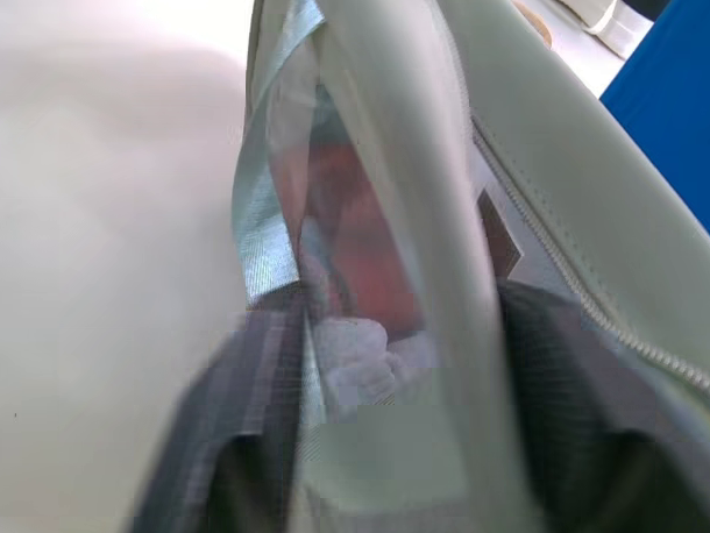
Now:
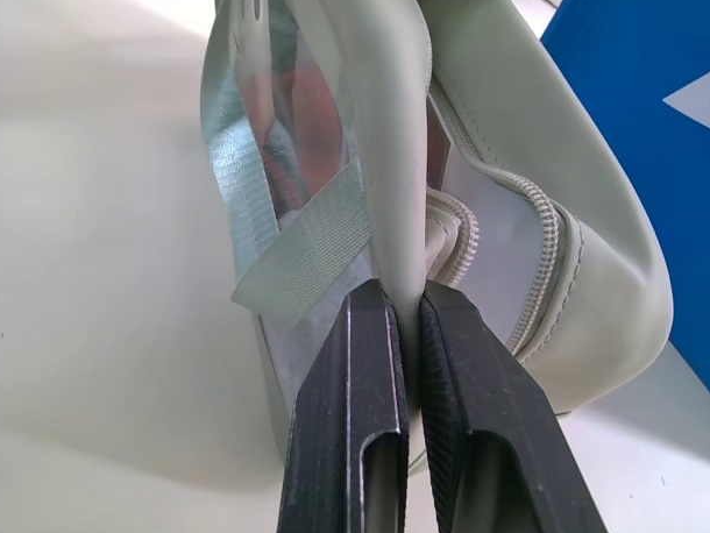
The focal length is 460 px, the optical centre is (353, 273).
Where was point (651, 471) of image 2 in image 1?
out of view
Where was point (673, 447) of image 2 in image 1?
out of view
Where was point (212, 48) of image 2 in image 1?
[248, 124]
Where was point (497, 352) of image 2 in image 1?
on the gripper
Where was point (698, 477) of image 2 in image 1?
out of view
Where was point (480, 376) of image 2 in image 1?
on the gripper
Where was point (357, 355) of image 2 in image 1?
on the gripper
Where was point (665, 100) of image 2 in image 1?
out of view
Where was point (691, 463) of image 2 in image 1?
out of view
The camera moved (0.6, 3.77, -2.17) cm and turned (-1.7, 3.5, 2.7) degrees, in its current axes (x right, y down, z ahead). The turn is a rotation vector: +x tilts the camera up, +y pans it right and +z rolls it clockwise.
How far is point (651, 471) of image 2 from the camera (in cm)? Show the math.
Match in image 1: out of view, so can't triangulate
Depth by eye ≈ 23.7 cm
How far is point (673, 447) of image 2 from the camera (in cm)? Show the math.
Match in image 1: out of view, so can't triangulate
Depth by eye ≈ 24.8 cm
